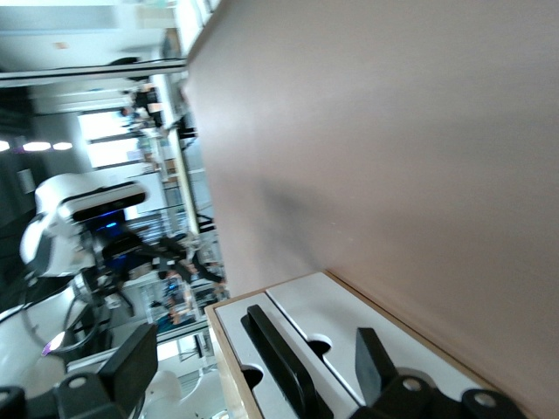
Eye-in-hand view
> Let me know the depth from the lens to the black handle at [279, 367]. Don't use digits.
thirty-three centimetres
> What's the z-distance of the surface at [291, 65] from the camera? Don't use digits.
fifty-one centimetres
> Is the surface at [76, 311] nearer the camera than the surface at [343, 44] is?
no
